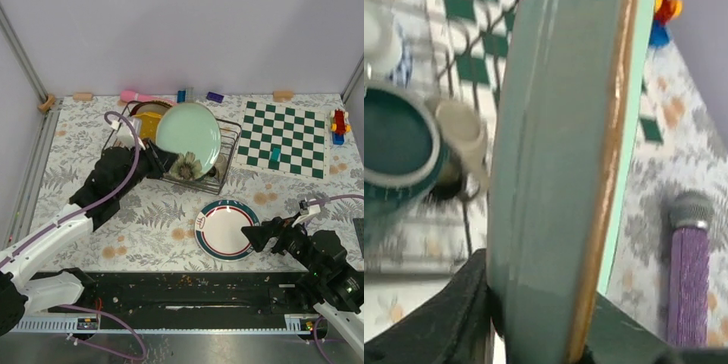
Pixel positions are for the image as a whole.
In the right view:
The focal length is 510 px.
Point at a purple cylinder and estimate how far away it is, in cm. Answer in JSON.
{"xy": [688, 274], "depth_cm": 54.0}
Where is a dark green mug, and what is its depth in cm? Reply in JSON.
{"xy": [365, 162], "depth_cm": 27.7}
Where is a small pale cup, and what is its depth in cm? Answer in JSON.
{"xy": [466, 137], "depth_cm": 36.8}
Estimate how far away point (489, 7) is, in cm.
55.5
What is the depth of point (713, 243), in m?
0.645
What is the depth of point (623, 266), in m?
0.532
